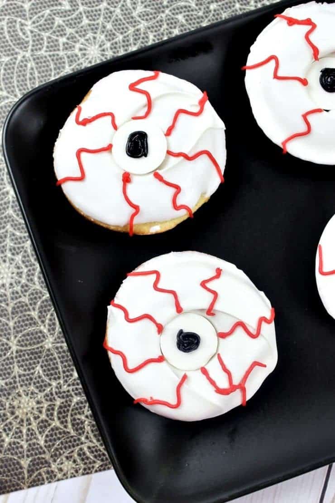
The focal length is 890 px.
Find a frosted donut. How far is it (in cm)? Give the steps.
Location: (141, 151)
Edges: (61, 186), (219, 118)
Apparent size = √((219 − 61)² + (186 − 118)²) = 172 px
Physical size ≈ 7.9 cm
Distance from the camera = focal length × physical size / apparent size = 890 × 7.9 / 172 = 40.9 cm
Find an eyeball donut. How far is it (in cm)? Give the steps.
Location: (189, 336)
Edges: (116, 295), (265, 376)
Apparent size = √((265 − 116)² + (376 − 295)²) = 170 px
Physical size ≈ 7.8 cm
Distance from the camera = focal length × physical size / apparent size = 890 × 7.8 / 170 = 40.8 cm
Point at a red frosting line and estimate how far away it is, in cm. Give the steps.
Location: (275, 70)
Edges: (242, 66), (308, 82)
Apparent size = √((308 − 242)² + (82 − 66)²) = 68 px
Physical size ≈ 3.1 cm
Distance from the camera = focal length × physical size / apparent size = 890 × 3.1 / 68 = 40.6 cm
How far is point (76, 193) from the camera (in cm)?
41.0
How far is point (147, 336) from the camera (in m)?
0.407
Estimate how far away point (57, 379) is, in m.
0.449
